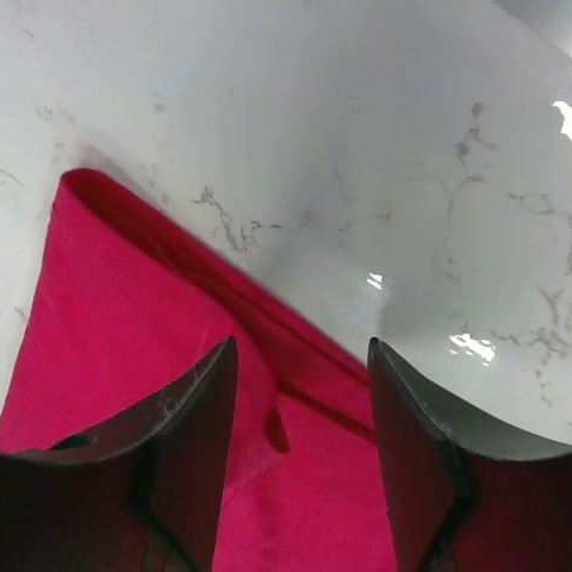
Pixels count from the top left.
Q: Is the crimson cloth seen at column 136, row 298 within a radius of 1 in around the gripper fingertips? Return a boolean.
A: False
